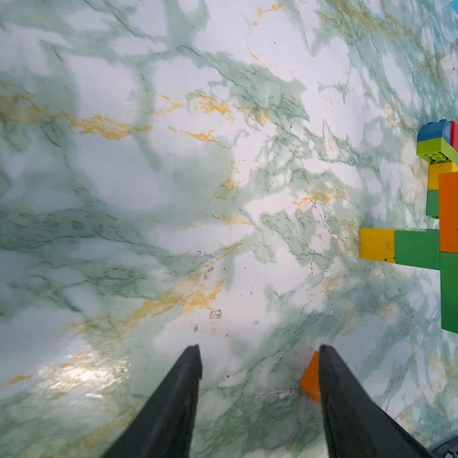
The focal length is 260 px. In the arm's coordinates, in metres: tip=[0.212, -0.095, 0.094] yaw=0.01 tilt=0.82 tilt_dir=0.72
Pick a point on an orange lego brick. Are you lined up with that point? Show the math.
Orange lego brick: at (310, 382)
Spot straight below the gripper: (169, 304)
Gap right in the picture ≈ 0.125 m
Gap up in the picture ≈ -0.086 m
Picture right, in the arm's axes = (cos(yaw), sin(yaw)) = (cos(0.01), sin(0.01)) = (1.000, 0.010)
Picture up, in the arm's axes = (-sin(yaw), cos(yaw)) = (-0.010, 1.000)
Move = gap right · picture right + gap up · picture up = 0.125 · (1.000, 0.010) + (-0.086) · (-0.010, 1.000) = (0.126, -0.085) m
New position = tip + move = (0.212, -0.095) + (0.126, -0.085) = (0.338, -0.180) m
Distance to move = √(0.126² + (-0.085)²) = 0.152 m
Lined up (within 0.02 m)? 0.152 ≥ 0.02, so no
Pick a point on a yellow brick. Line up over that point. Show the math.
Yellow brick: at (376, 239)
Spot straight below the gripper: (169, 304)
Gap right in the picture ≈ 0.208 m
Gap up in the picture ≈ 0.032 m
Picture right, in the arm's axes = (cos(yaw), sin(yaw)) = (cos(0.01), sin(0.01)) = (1.000, 0.010)
Picture up, in the arm's axes = (-sin(yaw), cos(yaw)) = (-0.010, 1.000)
Move = gap right · picture right + gap up · picture up = 0.208 · (1.000, 0.010) + 0.032 · (-0.010, 1.000) = (0.208, 0.034) m
New position = tip + move = (0.212, -0.095) + (0.208, 0.034) = (0.420, -0.061) m
Distance to move = √(0.208² + 0.034²) = 0.211 m
Lined up already (within 0.02 m)? 0.211 ≥ 0.02, so no
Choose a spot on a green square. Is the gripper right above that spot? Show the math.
Green square: at (416, 242)
Spot straight below the gripper: (169, 304)
Gap right in the picture ≈ 0.208 m
Gap up in the picture ≈ 0.031 m
Picture right, in the arm's axes = (cos(yaw), sin(yaw)) = (cos(0.01), sin(0.01)) = (1.000, 0.010)
Picture up, in the arm's axes = (-sin(yaw), cos(yaw)) = (-0.010, 1.000)
Move = gap right · picture right + gap up · picture up = 0.208 · (1.000, 0.010) + 0.031 · (-0.010, 1.000) = (0.208, 0.033) m
New position = tip + move = (0.212, -0.095) + (0.208, 0.033) = (0.420, -0.062) m
Distance to move = √(0.208² + 0.033²) = 0.211 m
Lined up (within 0.02 m)? 0.211 ≥ 0.02, so no
